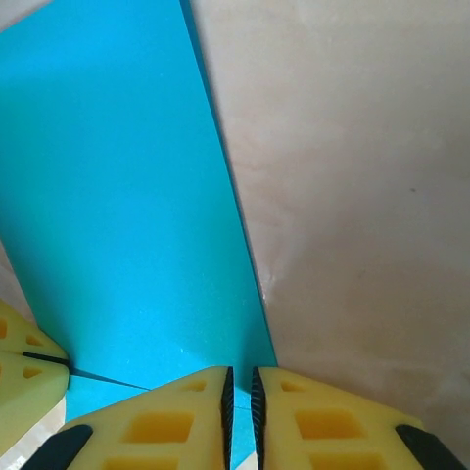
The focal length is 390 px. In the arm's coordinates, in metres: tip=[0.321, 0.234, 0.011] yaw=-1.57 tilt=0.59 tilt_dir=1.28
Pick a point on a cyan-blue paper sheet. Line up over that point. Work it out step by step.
Cyan-blue paper sheet: pixel (78, 115)
Where the gripper would land: (249, 380)
Error right in the image ~ -0.052 m
Error up in the image ~ 0.063 m
Image right, in the arm's axes = (cos(yaw), sin(yaw)) = (cos(-1.57), sin(-1.57)) = (0.001, -1.000)
Image up, in the arm's axes = (-sin(yaw), cos(yaw)) = (1.000, 0.001)
Move = error right * image right + error up * image up = -0.052 * (0.001, -1.000) + 0.063 * (1.000, 0.001) = (0.063, 0.052) m
New position = tip + move = (0.321, 0.234) + (0.063, 0.052) = (0.384, 0.286) m
Length of the move = sqrt(0.063**2 + 0.052**2) = 0.082 m
Lined up to begin with (within 0.02 m)? 0.082 >= 0.02, so no
